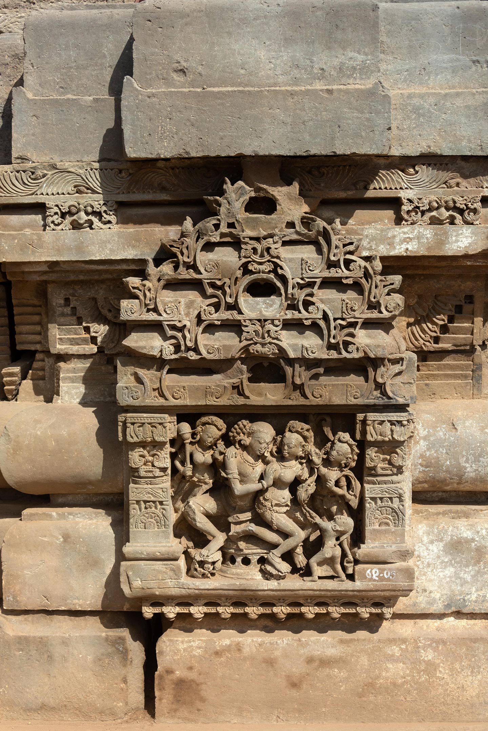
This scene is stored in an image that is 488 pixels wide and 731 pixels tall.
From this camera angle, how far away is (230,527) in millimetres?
4059

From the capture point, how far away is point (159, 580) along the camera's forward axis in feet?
13.0

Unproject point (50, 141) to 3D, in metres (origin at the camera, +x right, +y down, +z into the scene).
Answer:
(-1.20, -1.39, 4.08)

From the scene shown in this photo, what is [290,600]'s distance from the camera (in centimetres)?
400

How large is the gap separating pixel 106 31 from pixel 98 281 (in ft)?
4.98

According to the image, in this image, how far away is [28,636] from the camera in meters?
4.18

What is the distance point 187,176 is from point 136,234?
0.47 meters

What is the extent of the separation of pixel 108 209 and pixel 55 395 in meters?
1.27

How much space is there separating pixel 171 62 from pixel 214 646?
3513 millimetres

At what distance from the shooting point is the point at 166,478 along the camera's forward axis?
395 cm

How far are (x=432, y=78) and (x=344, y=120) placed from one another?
681mm

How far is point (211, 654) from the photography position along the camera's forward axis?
406 centimetres

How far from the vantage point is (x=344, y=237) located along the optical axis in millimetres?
3758

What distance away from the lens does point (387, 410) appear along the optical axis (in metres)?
3.82

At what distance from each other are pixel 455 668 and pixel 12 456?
9.99 feet

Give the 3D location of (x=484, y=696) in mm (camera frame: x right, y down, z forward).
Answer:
(1491, 2055, 4090)

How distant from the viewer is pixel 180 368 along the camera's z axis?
3838mm

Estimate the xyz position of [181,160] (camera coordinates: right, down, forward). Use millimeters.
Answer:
(-372, -1226, 3947)
